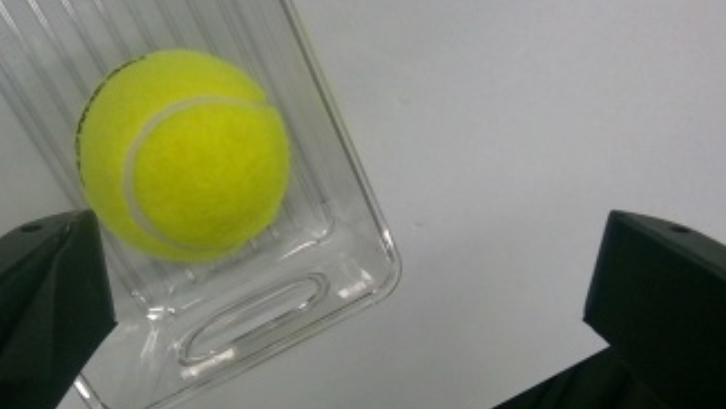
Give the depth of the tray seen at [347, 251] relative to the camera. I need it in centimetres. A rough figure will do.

22cm

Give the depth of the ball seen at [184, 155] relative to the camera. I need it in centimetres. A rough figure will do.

13cm

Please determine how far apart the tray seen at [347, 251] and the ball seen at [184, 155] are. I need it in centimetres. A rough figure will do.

11cm

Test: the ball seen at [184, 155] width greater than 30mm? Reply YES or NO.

YES

